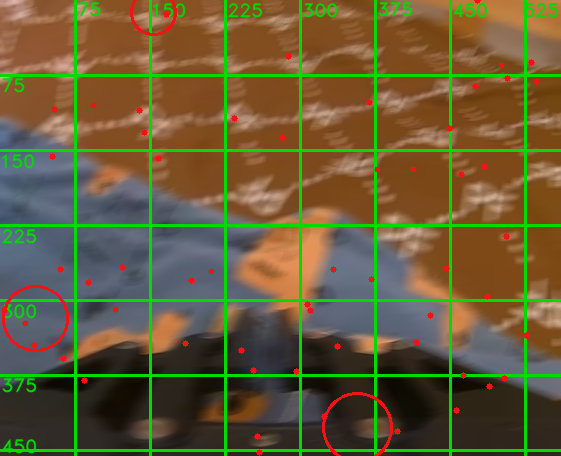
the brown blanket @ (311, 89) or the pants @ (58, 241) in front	the pants
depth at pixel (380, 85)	13.4 inches
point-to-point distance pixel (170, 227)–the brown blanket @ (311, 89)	7.9 inches
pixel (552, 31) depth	13.4 inches
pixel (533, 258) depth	8.1 inches
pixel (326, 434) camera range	2.2 inches
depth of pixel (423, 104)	13.0 inches
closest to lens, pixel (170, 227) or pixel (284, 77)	pixel (170, 227)
